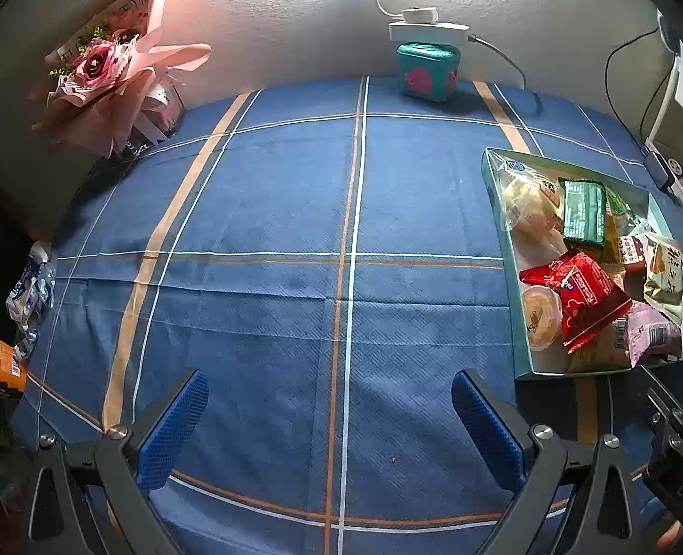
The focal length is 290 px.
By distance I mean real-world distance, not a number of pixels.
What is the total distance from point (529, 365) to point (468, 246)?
4.71 inches

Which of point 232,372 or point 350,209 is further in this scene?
point 350,209

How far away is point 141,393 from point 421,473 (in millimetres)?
250

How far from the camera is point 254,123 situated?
15.27 inches

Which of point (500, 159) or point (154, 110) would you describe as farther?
point (154, 110)

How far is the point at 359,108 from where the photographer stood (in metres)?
0.364

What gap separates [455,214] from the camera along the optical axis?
25.7 centimetres

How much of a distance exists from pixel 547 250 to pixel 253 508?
0.333m

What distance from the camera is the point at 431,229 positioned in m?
0.252

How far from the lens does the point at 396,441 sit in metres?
0.173

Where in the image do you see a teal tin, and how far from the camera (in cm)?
(428, 71), 31.7 cm

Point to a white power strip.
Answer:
[428, 28]

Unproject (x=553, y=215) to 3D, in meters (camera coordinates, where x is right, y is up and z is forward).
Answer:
(0.183, 0.055, 0.195)

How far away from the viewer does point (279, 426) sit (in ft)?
0.614

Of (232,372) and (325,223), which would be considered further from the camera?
(325,223)

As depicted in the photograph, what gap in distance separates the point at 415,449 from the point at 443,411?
3.3cm

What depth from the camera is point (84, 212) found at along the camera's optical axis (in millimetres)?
380

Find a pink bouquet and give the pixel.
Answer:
(104,73)

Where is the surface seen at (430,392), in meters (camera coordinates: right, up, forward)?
(0.064, -0.081, 0.187)

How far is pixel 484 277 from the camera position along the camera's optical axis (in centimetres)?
22.4
